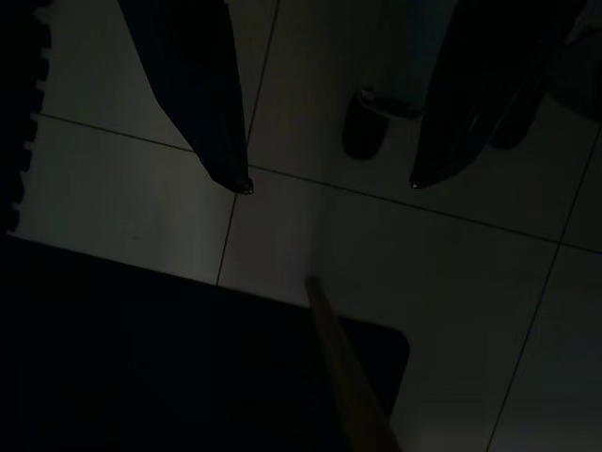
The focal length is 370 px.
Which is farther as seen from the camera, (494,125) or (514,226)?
(514,226)

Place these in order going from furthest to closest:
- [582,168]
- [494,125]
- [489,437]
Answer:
[489,437] → [582,168] → [494,125]

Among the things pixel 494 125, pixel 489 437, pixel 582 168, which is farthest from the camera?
pixel 489 437

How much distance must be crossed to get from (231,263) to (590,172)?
0.673 m

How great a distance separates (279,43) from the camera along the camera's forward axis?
2.103ft

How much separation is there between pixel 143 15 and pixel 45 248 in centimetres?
81.3

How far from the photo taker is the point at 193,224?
699mm

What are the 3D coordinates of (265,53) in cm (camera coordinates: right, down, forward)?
(-6.3, -31.4, 64.5)

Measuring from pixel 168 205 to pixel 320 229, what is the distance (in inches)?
11.33

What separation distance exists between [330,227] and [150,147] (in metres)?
0.364

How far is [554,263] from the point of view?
689 millimetres

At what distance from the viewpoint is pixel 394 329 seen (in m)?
0.715

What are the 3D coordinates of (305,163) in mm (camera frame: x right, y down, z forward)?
(6, -126, 673)

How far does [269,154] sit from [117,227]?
1.066ft

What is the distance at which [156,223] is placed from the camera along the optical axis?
0.702 metres

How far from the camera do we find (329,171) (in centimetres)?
67.4

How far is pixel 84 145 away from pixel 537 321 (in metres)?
0.925

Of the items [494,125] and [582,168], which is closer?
[494,125]

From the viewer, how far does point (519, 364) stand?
723mm

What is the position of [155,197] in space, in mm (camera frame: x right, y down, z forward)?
(-275, -67, 695)

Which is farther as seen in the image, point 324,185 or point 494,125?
point 324,185

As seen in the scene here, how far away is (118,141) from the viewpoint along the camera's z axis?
68.4cm

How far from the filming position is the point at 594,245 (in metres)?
0.681
